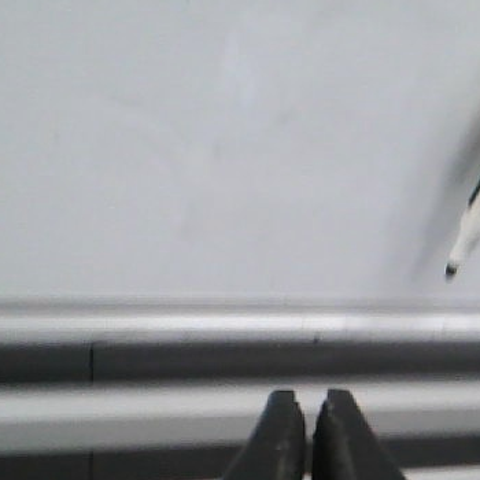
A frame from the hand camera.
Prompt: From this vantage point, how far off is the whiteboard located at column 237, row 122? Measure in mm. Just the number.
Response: 246

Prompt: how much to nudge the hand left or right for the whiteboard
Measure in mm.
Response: left 25

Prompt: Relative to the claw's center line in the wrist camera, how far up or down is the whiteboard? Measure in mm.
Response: up 28

